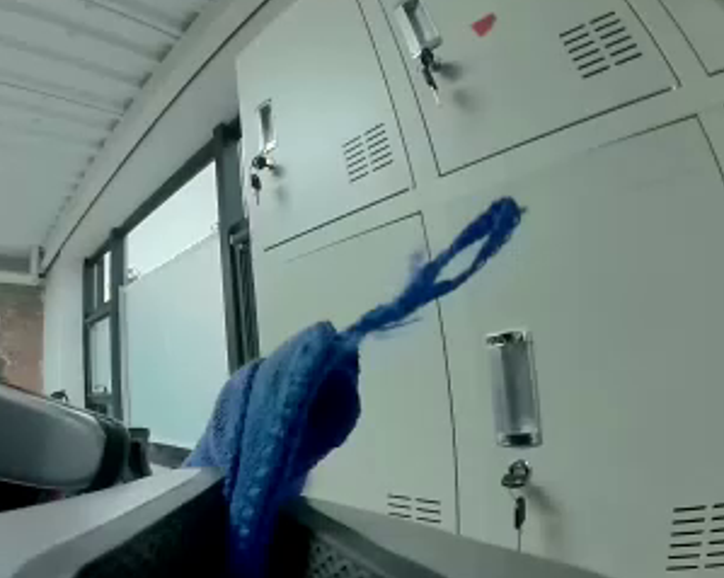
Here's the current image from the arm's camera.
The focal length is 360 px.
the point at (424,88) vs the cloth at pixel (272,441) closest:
The cloth at pixel (272,441)
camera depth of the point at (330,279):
0.490 metres
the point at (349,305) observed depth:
0.470 metres
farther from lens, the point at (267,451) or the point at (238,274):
The point at (238,274)
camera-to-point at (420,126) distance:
0.435 metres
